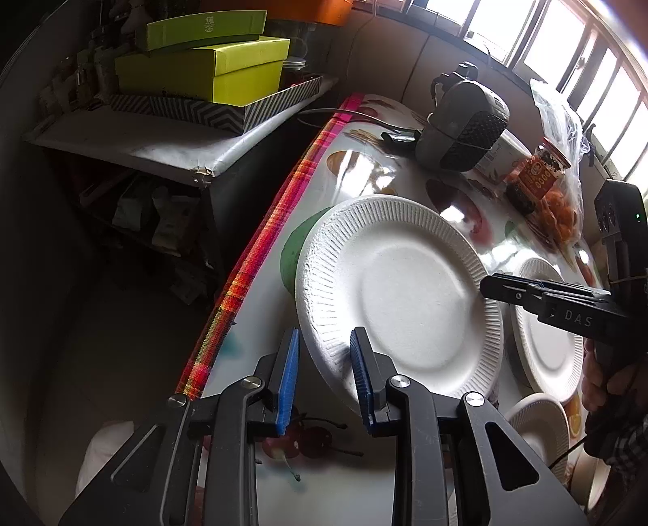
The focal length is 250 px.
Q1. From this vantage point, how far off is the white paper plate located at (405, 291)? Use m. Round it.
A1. Roughly 0.17m from the viewpoint.

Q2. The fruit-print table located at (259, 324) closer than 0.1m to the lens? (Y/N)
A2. N.

